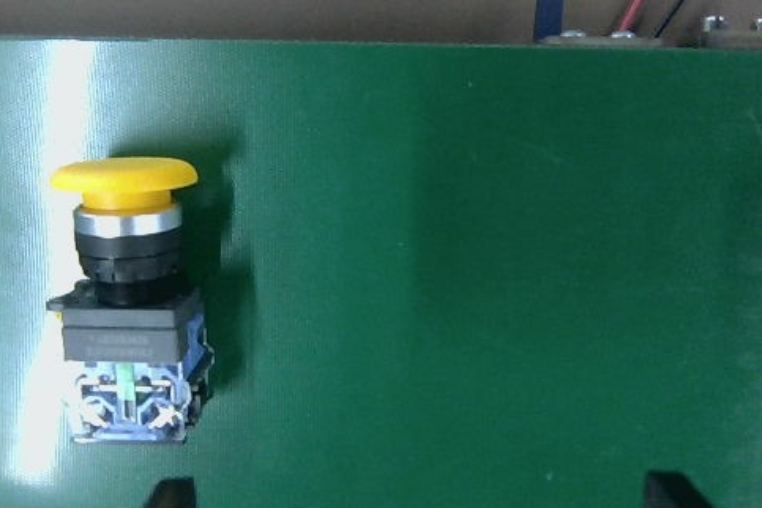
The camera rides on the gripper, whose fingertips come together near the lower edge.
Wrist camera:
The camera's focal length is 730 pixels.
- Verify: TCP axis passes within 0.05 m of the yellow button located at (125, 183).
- no
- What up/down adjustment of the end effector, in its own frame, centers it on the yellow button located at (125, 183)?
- 0.065 m up
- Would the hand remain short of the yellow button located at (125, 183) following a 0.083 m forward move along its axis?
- no
